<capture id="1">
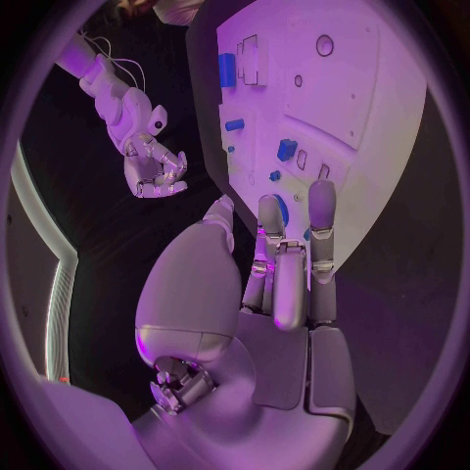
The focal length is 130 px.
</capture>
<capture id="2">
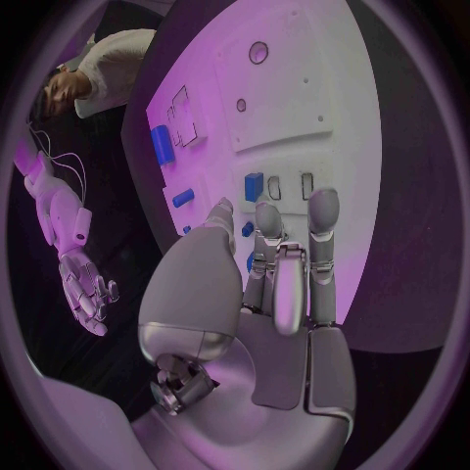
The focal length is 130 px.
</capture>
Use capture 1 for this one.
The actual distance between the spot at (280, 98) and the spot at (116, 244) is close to 52.1 in.
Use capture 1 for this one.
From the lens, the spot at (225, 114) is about 10.5 in away.
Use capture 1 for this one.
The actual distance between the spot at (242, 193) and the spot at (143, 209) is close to 41.2 in.
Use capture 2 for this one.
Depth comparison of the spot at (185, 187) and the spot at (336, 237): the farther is the spot at (185, 187).
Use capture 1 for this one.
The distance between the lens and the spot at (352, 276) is 5.7 in.
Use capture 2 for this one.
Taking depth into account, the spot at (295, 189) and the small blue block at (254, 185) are 1.6 in apart.
